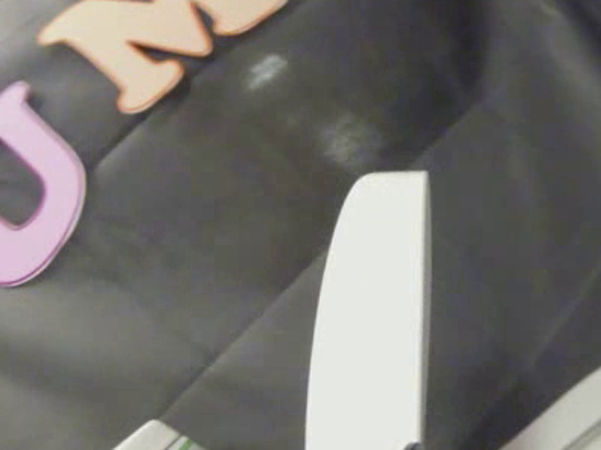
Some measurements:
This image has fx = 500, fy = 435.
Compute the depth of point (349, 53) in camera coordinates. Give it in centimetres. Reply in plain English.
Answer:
From the viewpoint of this photo, point (349, 53) is 75.3cm away.
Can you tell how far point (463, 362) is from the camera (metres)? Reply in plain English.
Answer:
The camera sees point (463, 362) at a depth of 0.648m.
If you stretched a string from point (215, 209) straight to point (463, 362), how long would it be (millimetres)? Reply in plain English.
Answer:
Taking depth into account, point (215, 209) and point (463, 362) are 429mm apart.
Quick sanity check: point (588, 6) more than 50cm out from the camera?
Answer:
yes
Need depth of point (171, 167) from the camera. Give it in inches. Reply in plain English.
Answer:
The camera is separated from point (171, 167) by 27.7in.
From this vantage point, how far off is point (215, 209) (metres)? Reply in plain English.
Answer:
From the viewpoint of this photo, point (215, 209) is 0.695m away.
